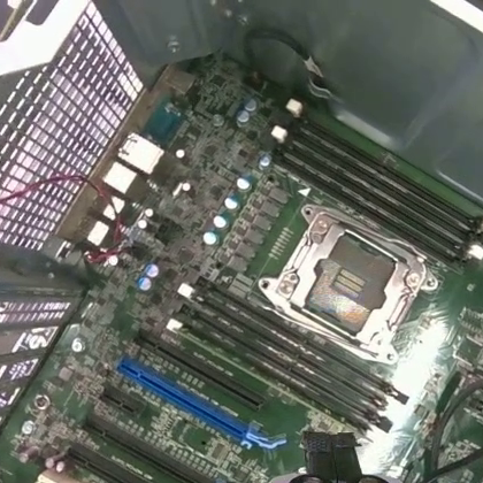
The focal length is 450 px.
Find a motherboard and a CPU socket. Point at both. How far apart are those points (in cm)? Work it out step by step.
Motherboard: at (300, 282), depth: about 29.1 cm
CPU socket: at (349, 284), depth: about 29.9 cm
Offset in the image plane: about 3.2 cm
Depth offset = 29.9 - 29.1 = 0.8 cm
Total distance = sqrt(offset in the image plane^2 + depth offset^2) = sqrt(3.2^2 + 0.8^2) = 3.3 cm
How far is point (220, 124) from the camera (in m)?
0.300
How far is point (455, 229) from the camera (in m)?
0.302
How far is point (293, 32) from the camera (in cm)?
24.2
